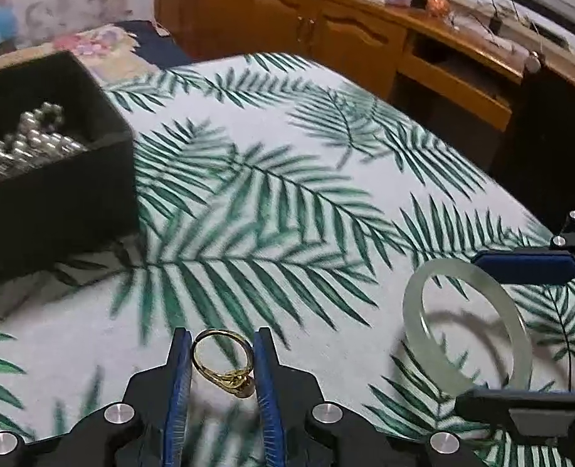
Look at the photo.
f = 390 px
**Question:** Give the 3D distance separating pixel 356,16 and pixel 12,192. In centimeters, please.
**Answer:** Approximately 127 centimeters

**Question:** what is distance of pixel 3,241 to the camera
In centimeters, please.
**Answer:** Approximately 13 centimeters

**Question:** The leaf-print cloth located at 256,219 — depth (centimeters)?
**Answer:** Approximately 20 centimeters

